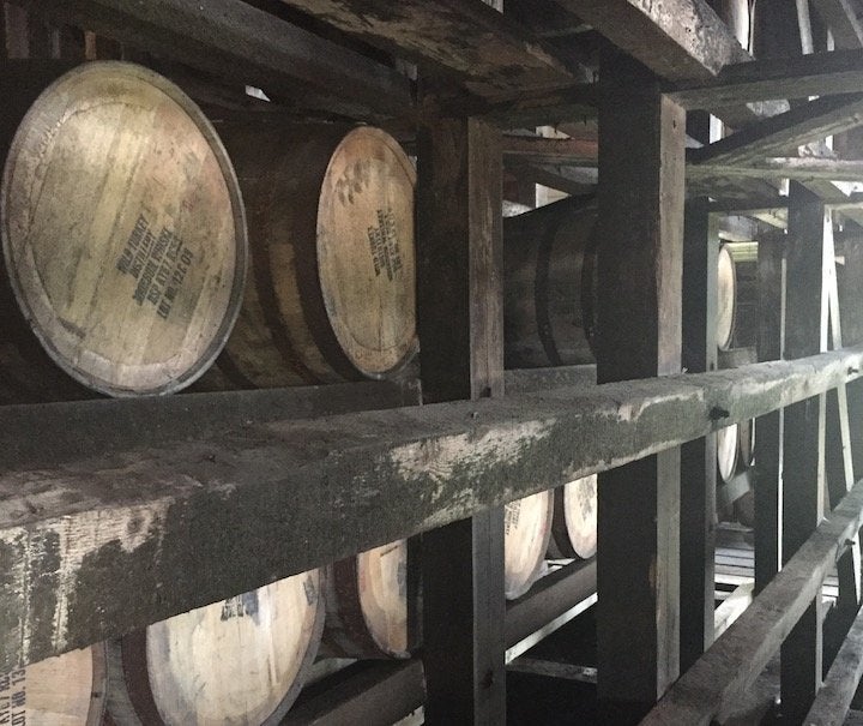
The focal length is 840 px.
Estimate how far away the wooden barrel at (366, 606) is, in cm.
282.0
